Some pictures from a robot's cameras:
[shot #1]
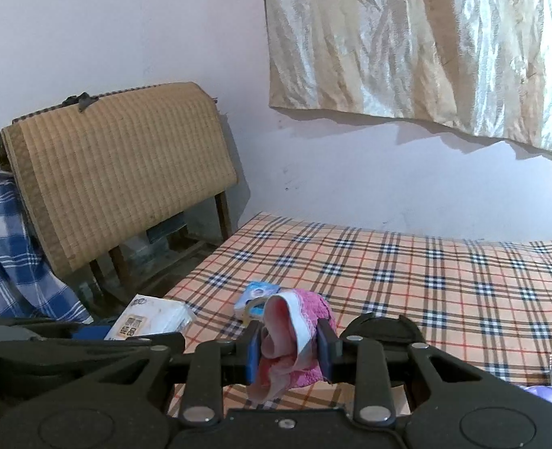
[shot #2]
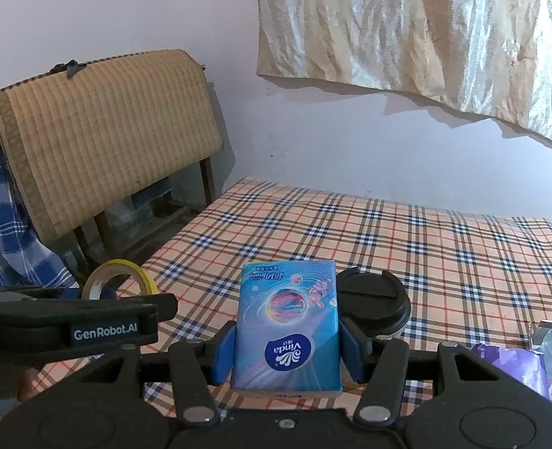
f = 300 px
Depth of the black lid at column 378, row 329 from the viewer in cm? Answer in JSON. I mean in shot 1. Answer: {"result_cm": 24.1}
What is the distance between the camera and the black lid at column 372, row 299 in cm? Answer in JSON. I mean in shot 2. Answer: {"result_cm": 24.7}
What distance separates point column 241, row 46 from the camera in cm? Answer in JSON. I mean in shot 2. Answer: {"result_cm": 101.3}
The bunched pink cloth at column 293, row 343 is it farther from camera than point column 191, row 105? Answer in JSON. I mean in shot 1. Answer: {"result": false}
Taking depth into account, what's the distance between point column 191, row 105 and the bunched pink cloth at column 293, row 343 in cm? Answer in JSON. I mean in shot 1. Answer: {"result_cm": 99.5}
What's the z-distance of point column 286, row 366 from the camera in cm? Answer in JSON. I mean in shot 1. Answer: {"result_cm": 11.4}
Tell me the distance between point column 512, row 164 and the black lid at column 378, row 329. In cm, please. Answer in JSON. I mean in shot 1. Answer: {"result_cm": 91.3}
